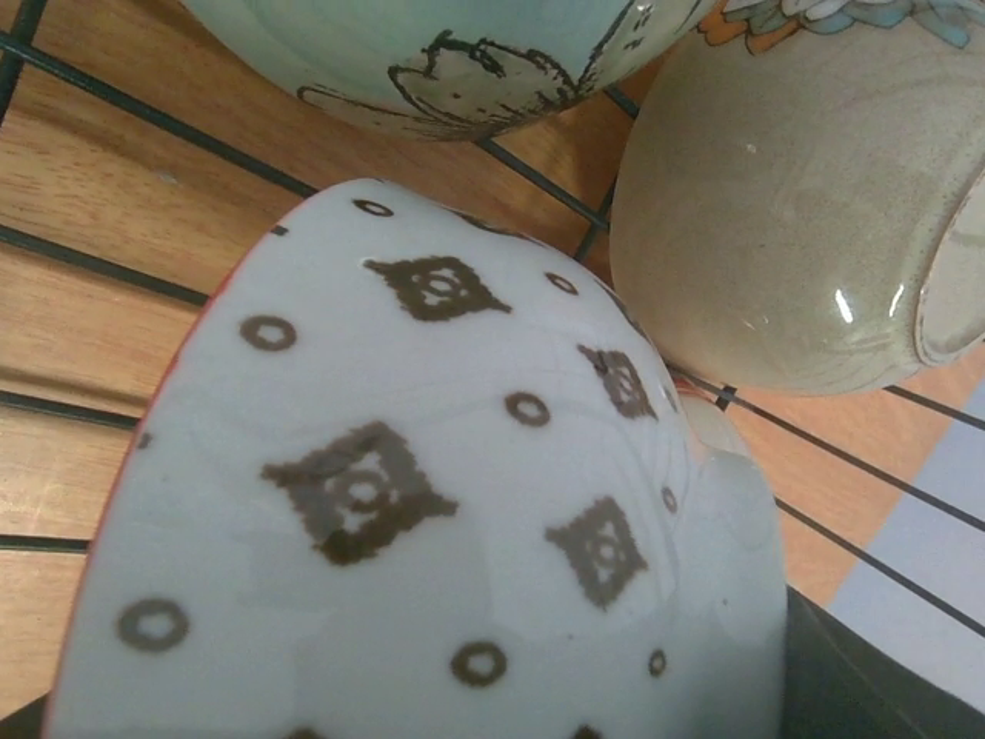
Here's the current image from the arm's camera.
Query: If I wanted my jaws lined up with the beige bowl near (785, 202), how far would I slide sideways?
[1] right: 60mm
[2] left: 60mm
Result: [1]
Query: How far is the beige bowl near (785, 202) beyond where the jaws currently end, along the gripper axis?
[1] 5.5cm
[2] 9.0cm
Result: [1]
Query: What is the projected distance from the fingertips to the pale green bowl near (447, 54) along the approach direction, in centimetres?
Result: 2.3cm
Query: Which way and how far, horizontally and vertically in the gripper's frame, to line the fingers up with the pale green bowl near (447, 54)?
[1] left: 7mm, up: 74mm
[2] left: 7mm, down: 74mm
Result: [1]
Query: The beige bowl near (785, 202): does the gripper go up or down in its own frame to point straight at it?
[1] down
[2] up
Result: [2]
